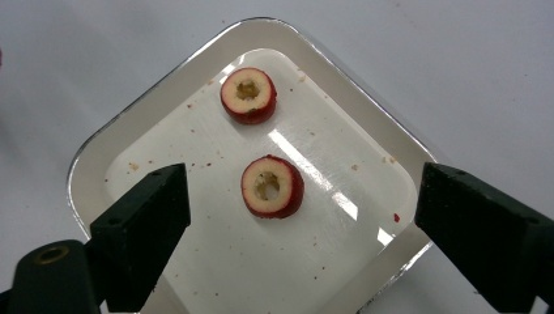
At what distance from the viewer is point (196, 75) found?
16.6 cm

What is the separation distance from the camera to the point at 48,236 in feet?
0.524

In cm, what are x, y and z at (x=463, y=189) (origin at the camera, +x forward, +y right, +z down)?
(7.6, 5.0, 0.9)

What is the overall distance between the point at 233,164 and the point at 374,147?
76mm

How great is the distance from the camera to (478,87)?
0.156 m

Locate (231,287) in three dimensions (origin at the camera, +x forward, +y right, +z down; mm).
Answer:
(141, -22, 65)

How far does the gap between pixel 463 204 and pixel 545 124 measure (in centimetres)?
11.9

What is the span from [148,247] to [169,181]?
0.020m

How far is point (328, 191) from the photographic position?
0.147 meters

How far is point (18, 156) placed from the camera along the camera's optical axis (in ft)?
0.572

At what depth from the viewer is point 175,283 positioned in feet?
0.473

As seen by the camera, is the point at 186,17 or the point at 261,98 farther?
the point at 186,17

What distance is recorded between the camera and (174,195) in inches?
3.40

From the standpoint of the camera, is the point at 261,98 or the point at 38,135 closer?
the point at 261,98

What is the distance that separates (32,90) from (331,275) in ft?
0.716

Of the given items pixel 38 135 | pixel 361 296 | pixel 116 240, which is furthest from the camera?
pixel 38 135

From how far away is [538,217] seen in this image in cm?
6.1
